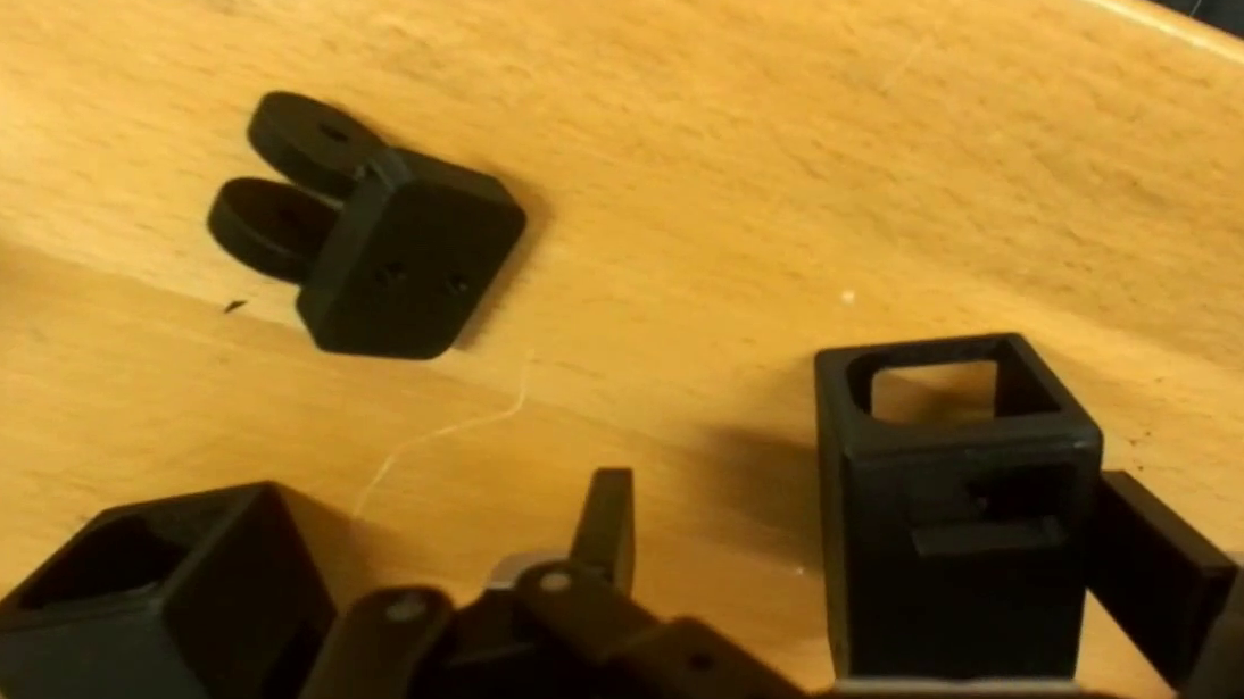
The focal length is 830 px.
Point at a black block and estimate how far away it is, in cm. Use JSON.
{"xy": [958, 501], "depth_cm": 14.7}
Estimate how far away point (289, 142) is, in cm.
14.0
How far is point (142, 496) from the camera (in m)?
0.199
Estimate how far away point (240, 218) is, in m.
0.146
